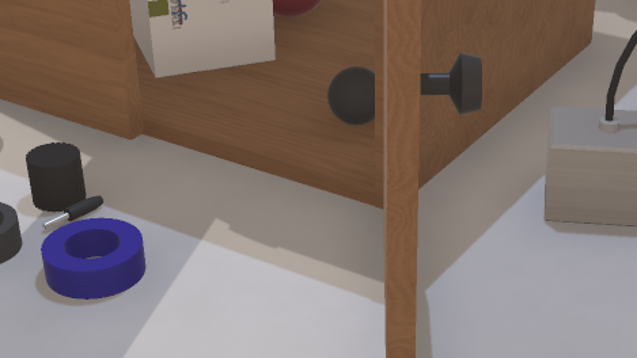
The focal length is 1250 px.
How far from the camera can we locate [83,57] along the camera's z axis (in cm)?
85.8

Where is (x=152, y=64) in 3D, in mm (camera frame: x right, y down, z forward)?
(-122, -85, 932)

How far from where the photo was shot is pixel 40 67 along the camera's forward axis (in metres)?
0.888

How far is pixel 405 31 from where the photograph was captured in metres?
0.515

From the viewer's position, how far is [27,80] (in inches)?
35.51

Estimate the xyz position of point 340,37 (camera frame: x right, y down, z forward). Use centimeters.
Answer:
(1.7, -11.2, 99.2)

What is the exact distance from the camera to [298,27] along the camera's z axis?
1010 millimetres

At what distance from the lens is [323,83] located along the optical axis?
0.917m

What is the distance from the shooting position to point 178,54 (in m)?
0.928

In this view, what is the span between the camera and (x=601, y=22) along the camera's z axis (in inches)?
40.94

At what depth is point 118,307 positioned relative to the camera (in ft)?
2.286
